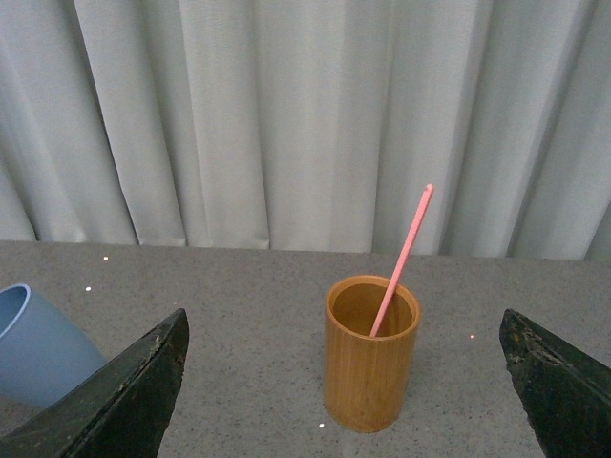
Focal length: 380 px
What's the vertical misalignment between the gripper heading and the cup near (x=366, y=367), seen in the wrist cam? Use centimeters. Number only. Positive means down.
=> +18.3
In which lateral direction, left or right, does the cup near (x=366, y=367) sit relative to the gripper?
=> right
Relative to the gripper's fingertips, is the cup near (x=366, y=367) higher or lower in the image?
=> lower
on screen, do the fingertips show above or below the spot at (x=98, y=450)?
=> above
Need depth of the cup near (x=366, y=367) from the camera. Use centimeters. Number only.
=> 31.3
